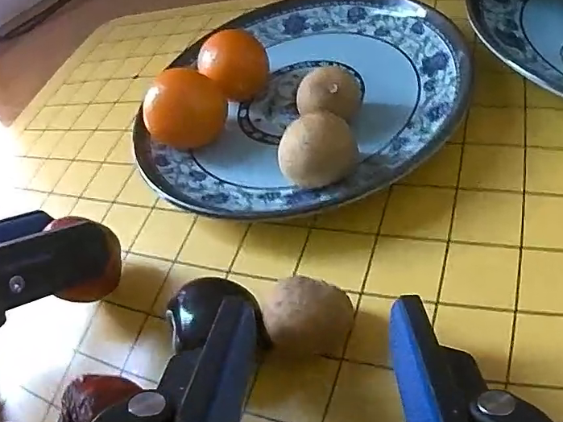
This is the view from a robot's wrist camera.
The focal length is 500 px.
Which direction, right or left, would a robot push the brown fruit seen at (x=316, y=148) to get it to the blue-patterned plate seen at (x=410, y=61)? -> right
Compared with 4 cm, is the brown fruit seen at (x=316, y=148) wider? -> No.
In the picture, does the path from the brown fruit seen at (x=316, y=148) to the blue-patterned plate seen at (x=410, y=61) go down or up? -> up
